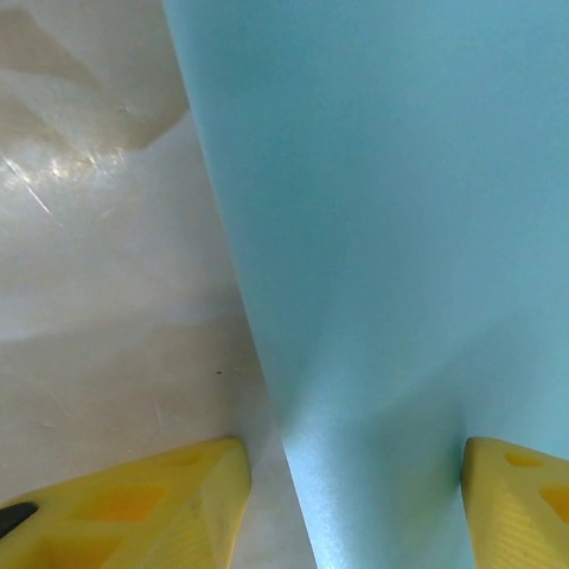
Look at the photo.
The side offset from the fingertips to the turquoise paper located at (435, 171) works out to 1.4 centimeters to the right.
In image space, the end effector points at the turquoise paper located at (435, 171) after moving up.
Counting only the direction the gripper points, the turquoise paper located at (435, 171) is ahead of the jaw tips by 1.1 centimeters.
